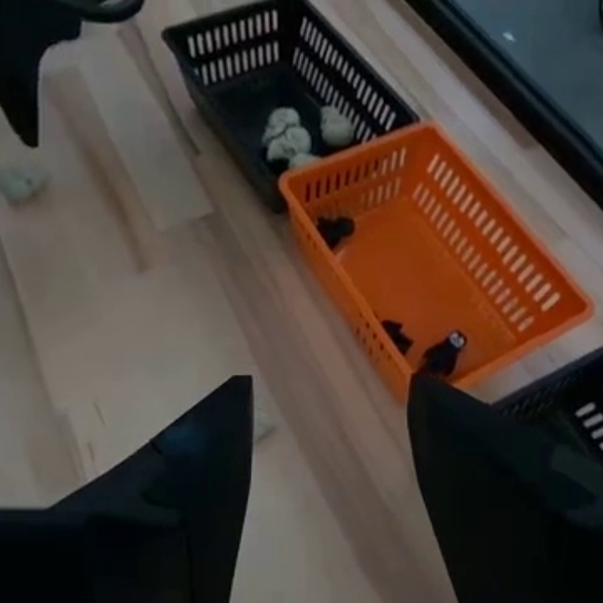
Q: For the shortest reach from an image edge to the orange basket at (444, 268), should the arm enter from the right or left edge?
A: right
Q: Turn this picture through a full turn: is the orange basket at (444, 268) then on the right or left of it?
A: right
